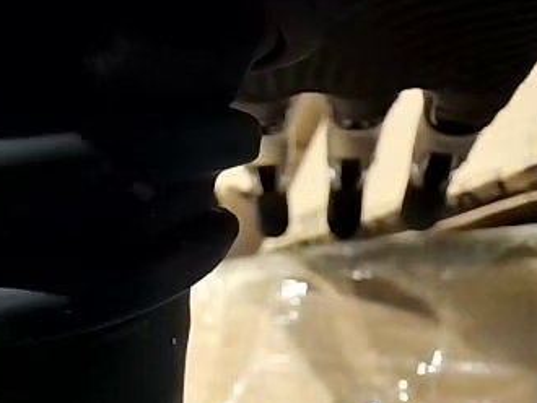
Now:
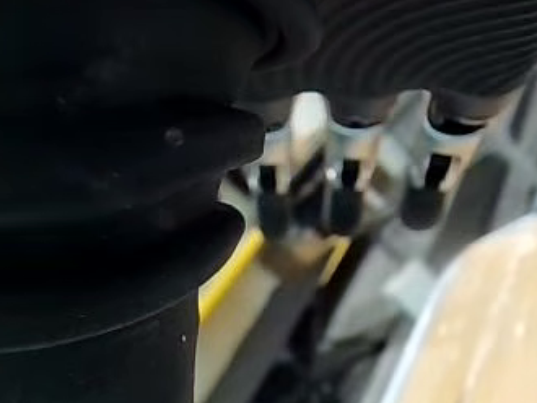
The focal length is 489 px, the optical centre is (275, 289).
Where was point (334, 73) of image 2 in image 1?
on the gripper
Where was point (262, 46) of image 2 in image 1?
on the gripper
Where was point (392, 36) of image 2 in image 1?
on the gripper
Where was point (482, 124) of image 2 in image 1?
on the gripper
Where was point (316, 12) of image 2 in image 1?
on the gripper
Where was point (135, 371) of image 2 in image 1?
on the gripper
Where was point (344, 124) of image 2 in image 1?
on the gripper
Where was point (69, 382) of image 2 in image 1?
on the gripper
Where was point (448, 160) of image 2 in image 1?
on the gripper
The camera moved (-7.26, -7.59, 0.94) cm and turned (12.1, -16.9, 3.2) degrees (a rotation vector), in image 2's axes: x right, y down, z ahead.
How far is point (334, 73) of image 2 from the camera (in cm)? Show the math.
Match in image 1: it moves with the camera, so can't triangulate
Depth by eye ~ 8.6 cm
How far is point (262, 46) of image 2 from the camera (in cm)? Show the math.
Match in image 1: it moves with the camera, so can't triangulate
Depth by eye ~ 6.2 cm
